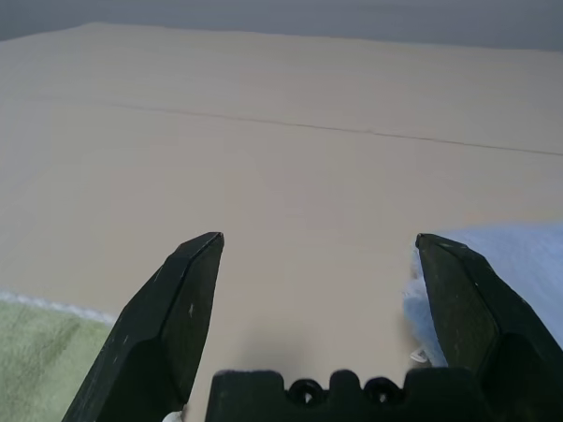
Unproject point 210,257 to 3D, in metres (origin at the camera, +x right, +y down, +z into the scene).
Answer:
(-0.020, 0.013, 0.103)

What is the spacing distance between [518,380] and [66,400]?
13.7 cm

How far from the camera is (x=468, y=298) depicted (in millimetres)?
86

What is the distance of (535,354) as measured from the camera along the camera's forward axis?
0.067 meters

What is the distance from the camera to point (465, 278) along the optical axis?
0.088m

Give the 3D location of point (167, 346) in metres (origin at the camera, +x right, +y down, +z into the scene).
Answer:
(-0.023, 0.028, 0.074)

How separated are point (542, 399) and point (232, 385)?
2.14 inches

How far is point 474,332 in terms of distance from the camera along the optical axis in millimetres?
81

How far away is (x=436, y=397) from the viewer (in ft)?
0.184

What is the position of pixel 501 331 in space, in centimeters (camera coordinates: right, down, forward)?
(4.3, 2.4, 7.2)

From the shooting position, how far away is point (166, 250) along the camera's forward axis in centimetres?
19.9

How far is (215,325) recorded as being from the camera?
15.7 cm

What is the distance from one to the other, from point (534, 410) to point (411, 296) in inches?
4.08

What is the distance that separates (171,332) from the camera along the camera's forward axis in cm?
7.6

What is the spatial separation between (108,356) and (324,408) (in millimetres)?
40

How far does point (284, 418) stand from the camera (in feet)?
0.177
